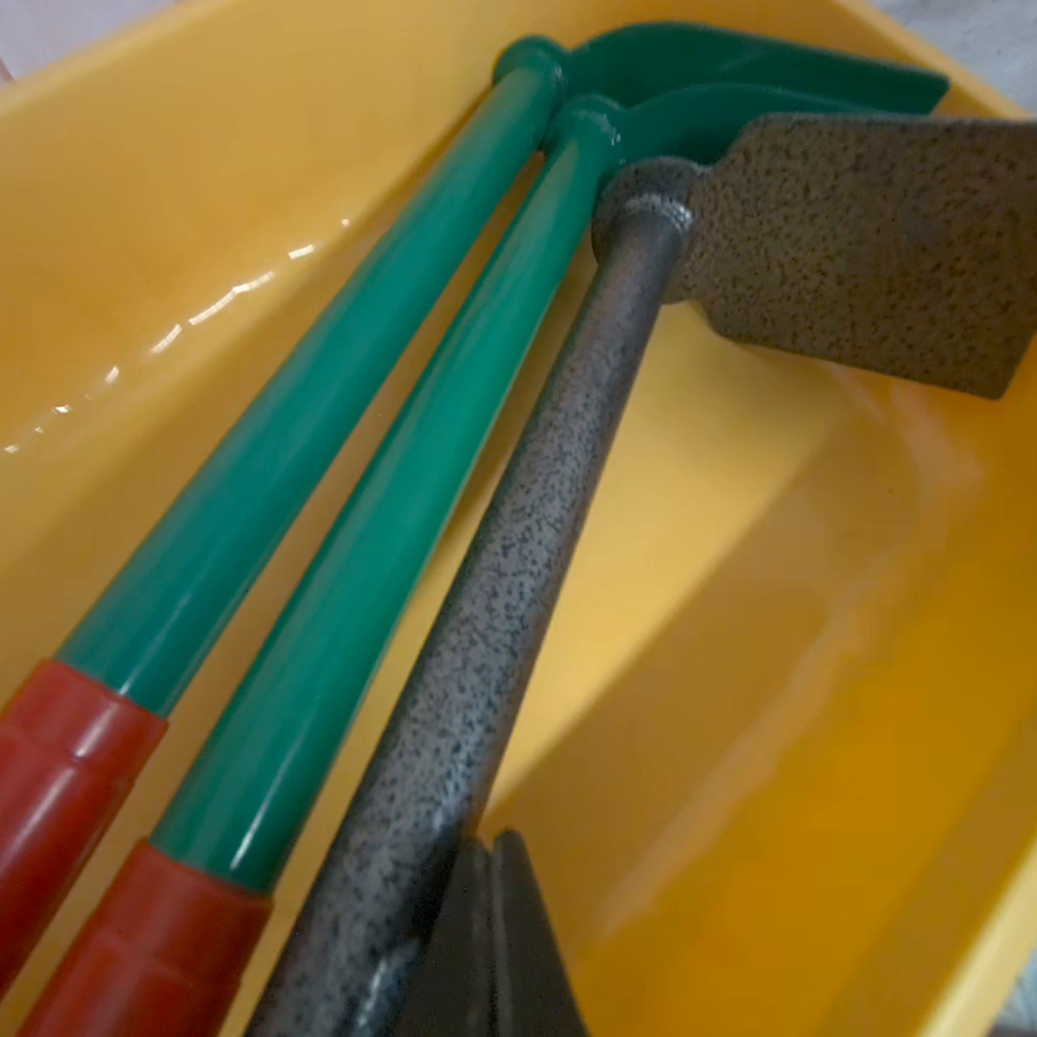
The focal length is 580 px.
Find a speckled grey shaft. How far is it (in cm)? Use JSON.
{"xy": [371, 909], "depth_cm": 8.2}
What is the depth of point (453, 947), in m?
0.069
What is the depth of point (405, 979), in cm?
8.1
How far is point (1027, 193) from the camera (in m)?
0.126
